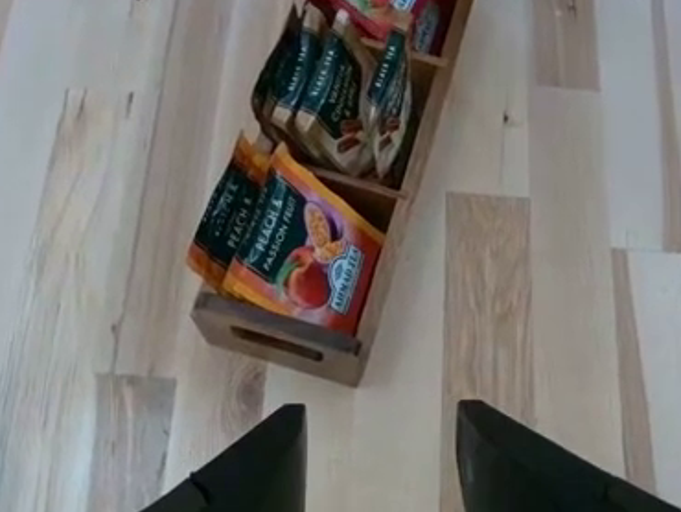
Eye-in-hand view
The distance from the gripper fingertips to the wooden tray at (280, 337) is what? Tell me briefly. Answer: The gap from the gripper tips to the wooden tray at (280, 337) is around 13.9 centimeters.
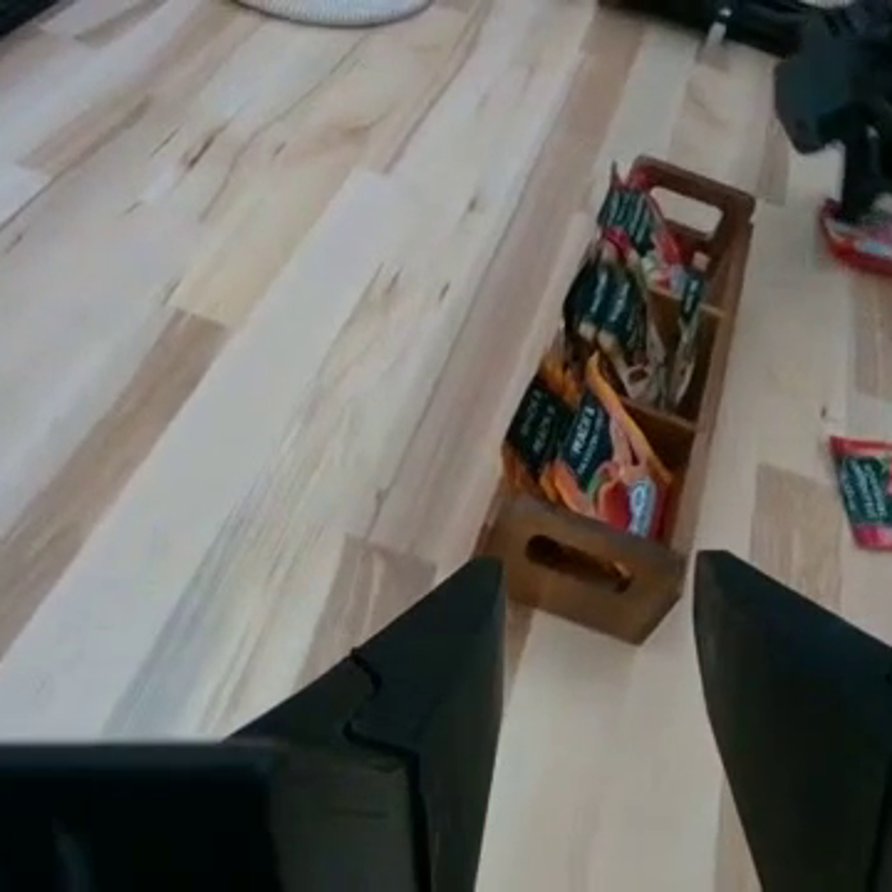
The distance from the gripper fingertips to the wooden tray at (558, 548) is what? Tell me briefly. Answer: The gap from the gripper tips to the wooden tray at (558, 548) is around 20.5 centimeters.
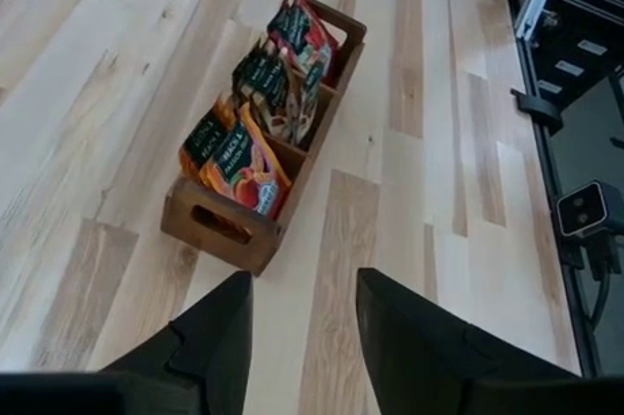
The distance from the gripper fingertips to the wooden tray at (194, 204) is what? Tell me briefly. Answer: The gap from the gripper tips to the wooden tray at (194, 204) is around 17.8 centimeters.
